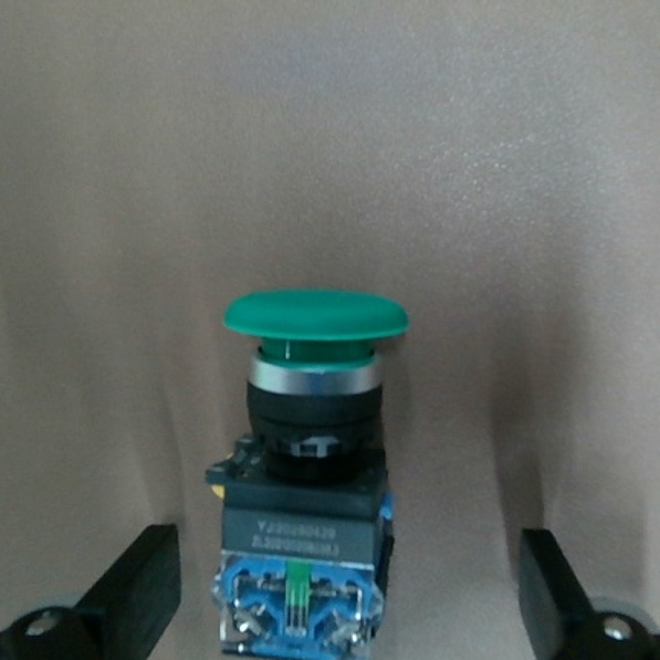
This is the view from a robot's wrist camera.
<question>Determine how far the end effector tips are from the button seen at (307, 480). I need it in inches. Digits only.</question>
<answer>2.0</answer>
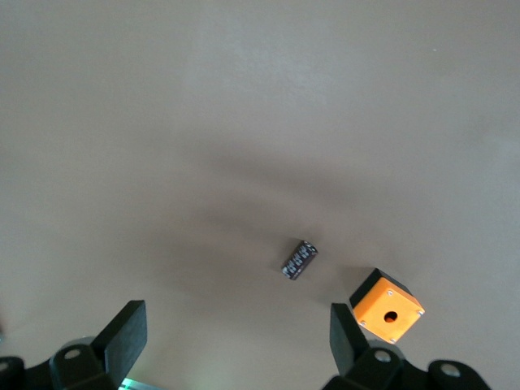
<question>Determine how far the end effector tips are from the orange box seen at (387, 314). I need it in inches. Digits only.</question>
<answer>16.2</answer>
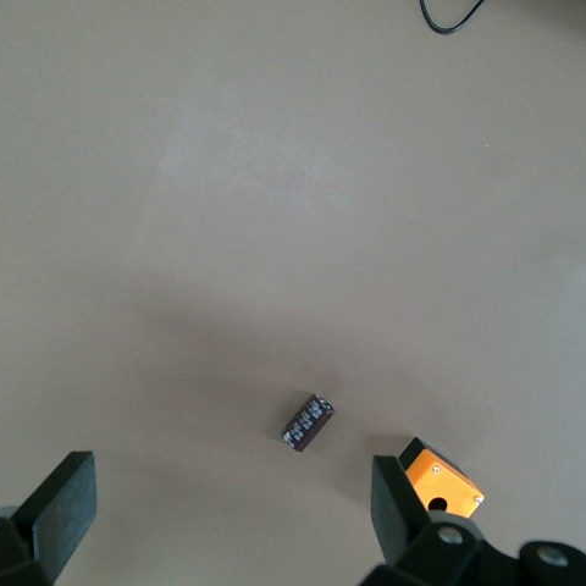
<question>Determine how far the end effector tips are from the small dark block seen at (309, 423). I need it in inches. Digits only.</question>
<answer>14.7</answer>
